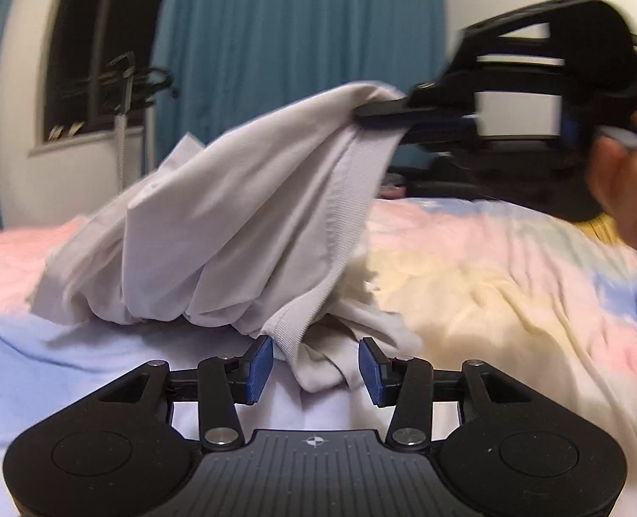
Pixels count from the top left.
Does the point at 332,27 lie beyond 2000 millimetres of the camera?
No.

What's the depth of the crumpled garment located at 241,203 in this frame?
It's 146 millimetres away.

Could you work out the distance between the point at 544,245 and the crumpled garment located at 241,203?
Best guess: 581 millimetres.

